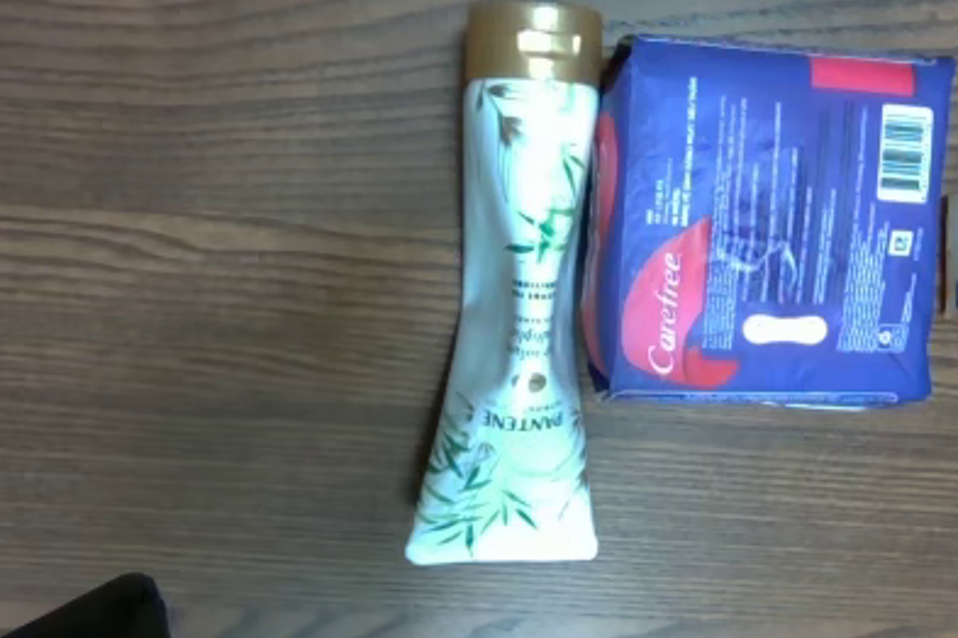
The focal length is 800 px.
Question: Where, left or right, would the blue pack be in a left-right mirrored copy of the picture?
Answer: Left

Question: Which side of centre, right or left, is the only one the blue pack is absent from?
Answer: Left

